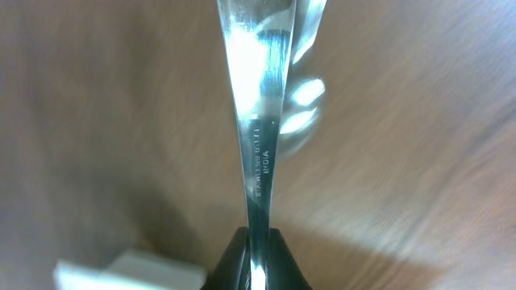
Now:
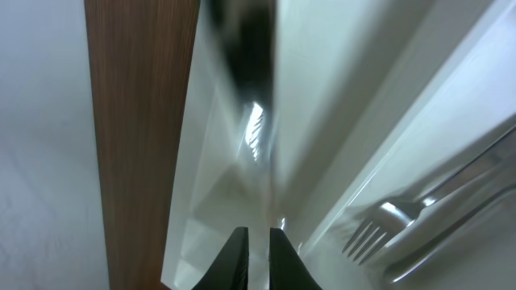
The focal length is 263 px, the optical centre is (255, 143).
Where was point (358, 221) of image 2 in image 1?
out of view
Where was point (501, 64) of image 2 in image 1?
out of view
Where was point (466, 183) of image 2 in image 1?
out of view
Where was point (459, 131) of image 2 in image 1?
out of view
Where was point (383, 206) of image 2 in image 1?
out of view
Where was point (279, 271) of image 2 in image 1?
on the gripper
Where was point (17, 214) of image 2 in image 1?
out of view
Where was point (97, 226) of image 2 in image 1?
out of view
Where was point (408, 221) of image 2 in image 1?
out of view
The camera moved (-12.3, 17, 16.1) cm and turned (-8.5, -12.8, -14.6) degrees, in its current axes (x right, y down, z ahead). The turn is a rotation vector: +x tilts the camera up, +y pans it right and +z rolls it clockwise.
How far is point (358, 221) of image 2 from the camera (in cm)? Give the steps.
Match in image 1: out of view, so can't triangulate
Estimated depth ≈ 21.6 cm
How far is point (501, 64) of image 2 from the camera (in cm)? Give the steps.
Match in image 1: out of view, so can't triangulate
Estimated depth ≈ 13.2 cm
